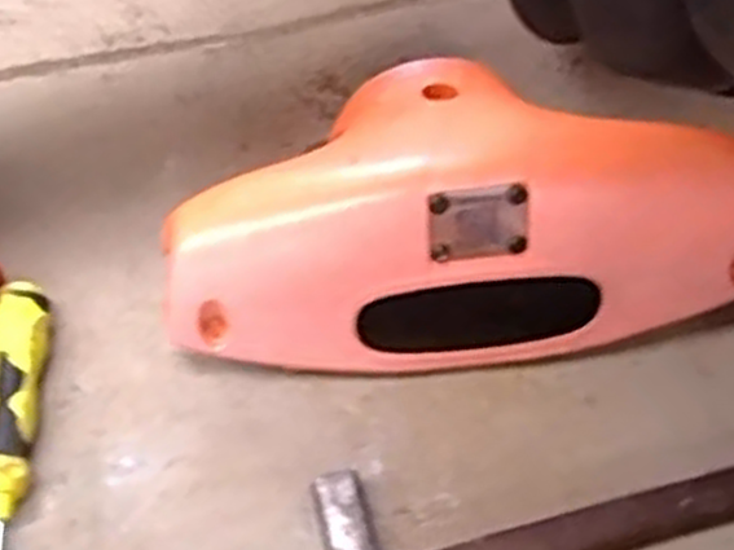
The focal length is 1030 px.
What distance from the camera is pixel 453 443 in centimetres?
52.4

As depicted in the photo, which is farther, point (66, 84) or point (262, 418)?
point (66, 84)

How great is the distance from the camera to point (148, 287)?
0.550m

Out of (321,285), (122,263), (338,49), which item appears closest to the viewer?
(321,285)

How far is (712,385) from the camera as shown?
0.554m

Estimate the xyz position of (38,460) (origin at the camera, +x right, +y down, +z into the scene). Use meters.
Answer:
(-0.165, 0.093, 0.503)

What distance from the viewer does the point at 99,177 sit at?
1.899 feet

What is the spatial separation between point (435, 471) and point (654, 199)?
166mm

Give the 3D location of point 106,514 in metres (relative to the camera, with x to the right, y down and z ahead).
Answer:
(-0.128, 0.118, 0.497)

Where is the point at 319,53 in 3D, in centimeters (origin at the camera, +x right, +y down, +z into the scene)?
(-3.0, -13.4, 63.1)

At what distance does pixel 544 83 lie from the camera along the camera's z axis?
62.9 cm

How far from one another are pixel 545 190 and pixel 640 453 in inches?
5.86

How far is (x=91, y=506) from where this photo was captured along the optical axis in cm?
49.7

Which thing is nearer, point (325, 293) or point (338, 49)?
point (325, 293)

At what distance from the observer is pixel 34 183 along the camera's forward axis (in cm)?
57.4

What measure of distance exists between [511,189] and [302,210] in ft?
0.316

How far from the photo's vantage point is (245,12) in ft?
2.100

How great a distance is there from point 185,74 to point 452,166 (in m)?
0.211

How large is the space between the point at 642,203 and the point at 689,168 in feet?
0.082

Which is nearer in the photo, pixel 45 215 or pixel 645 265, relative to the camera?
pixel 645 265

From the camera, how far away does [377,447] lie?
1.706 ft

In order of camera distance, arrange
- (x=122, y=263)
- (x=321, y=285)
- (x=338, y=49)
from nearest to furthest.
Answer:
(x=321, y=285), (x=122, y=263), (x=338, y=49)

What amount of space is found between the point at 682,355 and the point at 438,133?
0.179 m
